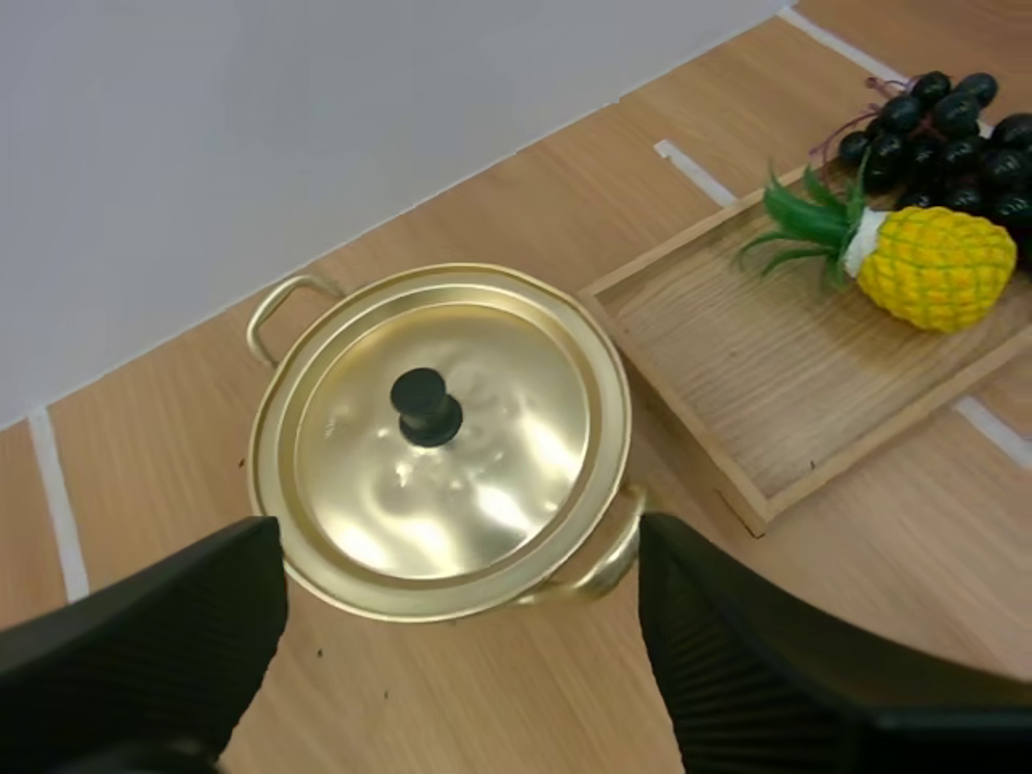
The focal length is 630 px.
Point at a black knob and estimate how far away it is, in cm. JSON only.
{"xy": [431, 415], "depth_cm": 25.0}
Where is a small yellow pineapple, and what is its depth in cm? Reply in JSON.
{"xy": [937, 266], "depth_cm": 29.3}
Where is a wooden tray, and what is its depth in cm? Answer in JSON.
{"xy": [786, 378], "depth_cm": 33.2}
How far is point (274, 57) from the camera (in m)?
0.321
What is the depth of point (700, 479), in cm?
32.1
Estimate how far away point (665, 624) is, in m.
0.101
